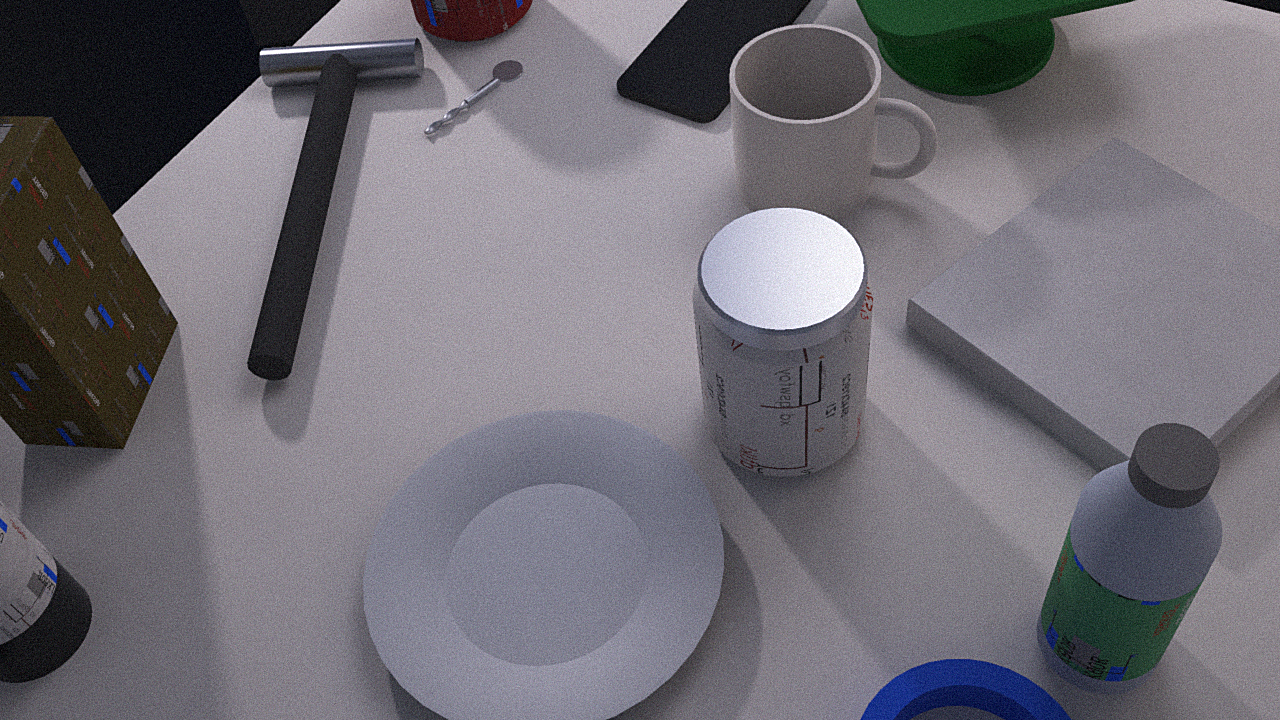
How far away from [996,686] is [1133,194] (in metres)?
0.322

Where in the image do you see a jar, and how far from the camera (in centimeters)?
(783,340), 57.8 centimeters

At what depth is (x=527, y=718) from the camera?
58.9 centimetres

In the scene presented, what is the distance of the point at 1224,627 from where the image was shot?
0.598 meters

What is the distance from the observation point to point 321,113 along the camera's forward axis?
2.775 ft

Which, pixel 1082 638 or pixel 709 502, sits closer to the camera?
pixel 1082 638

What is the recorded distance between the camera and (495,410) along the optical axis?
28.17 inches

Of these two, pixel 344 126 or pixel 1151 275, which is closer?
pixel 1151 275

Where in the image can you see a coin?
(508,71)

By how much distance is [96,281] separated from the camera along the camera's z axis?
0.690 m

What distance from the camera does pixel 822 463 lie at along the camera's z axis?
0.660 metres

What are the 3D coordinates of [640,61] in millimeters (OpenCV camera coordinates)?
(0, -204, 873)

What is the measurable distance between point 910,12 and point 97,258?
0.485m

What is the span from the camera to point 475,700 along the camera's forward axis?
598mm

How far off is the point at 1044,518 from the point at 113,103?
2.157 m

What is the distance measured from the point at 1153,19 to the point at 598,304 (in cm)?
43.3

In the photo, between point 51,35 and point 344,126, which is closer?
point 344,126

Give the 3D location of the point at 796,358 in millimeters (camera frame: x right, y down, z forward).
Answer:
(72, -1, 587)

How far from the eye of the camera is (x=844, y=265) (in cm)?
59.4
